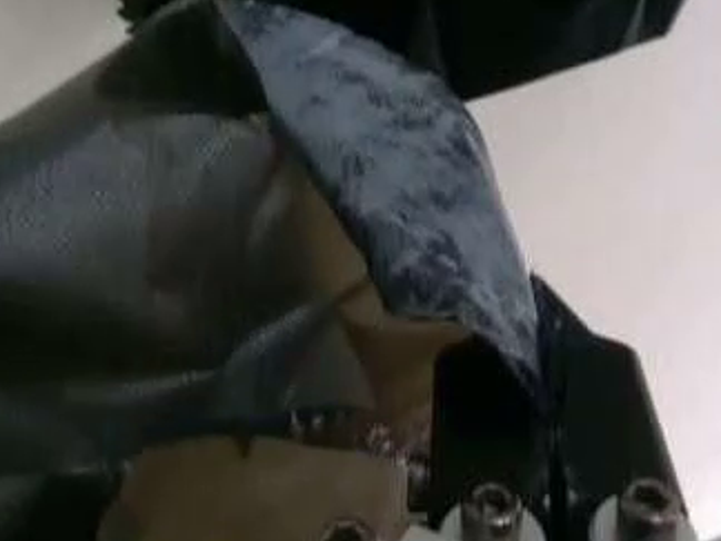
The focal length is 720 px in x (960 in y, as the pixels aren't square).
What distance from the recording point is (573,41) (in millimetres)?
388

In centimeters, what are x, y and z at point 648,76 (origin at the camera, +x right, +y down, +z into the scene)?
(20.2, -10.2, 48.6)

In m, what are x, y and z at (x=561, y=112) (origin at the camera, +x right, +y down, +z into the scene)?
(0.143, -0.084, 0.496)

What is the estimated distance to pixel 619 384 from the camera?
11.3cm

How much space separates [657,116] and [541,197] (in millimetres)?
95

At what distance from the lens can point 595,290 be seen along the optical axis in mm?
575

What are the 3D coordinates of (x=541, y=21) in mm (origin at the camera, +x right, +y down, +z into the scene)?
(97, -99, 376)

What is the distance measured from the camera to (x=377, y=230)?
0.404 ft

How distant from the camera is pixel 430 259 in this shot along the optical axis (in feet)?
0.400

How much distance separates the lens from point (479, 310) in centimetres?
11.8

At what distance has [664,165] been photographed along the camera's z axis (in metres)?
0.500

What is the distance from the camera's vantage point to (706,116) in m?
0.484

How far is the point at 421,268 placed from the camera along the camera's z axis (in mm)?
121
